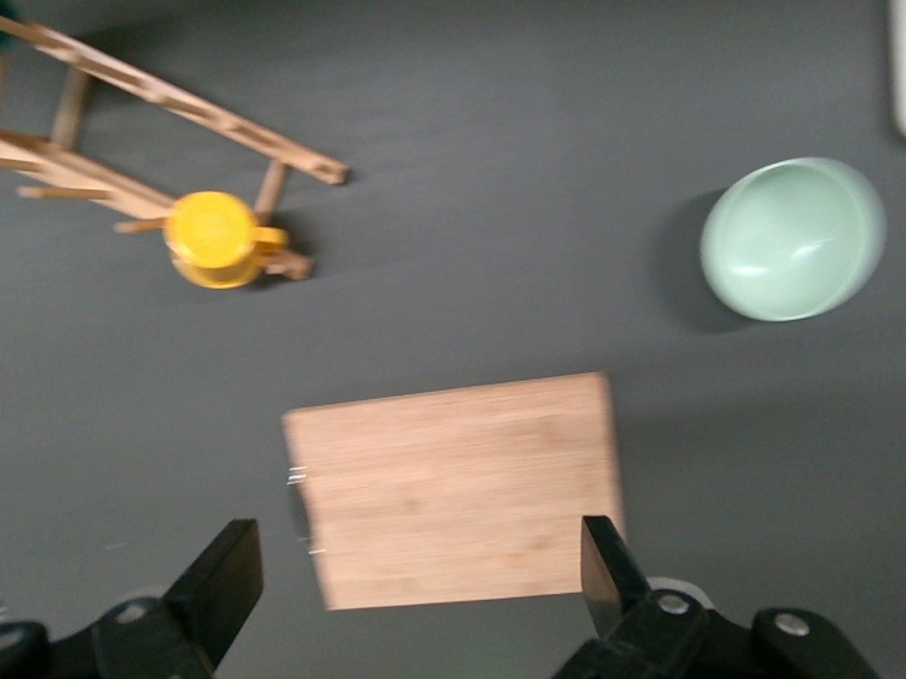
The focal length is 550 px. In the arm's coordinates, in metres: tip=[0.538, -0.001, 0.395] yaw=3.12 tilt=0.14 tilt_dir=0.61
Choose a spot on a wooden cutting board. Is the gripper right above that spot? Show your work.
Wooden cutting board: at (445, 495)
Spot straight below the gripper: (493, 338)
Offset right in the image: about -0.052 m
Offset up in the image: about -0.168 m
Image right, in the arm's axes = (cos(yaw), sin(yaw)) = (cos(3.12), sin(3.12)) = (-1.000, 0.022)
Image up, in the arm's axes = (-sin(yaw), cos(yaw)) = (-0.022, -1.000)
Move = offset right * image right + offset up * image up = -0.052 * (-1.000, 0.022) + (-0.168) * (-0.022, -1.000) = (0.056, 0.167) m
Goal = tip + move = (0.538, -0.001) + (0.056, 0.167) = (0.594, 0.166) m
Distance to move = sqrt(0.056^2 + 0.167^2) = 0.176 m
Lined up (within 0.02 m)? 0.176 >= 0.02, so no
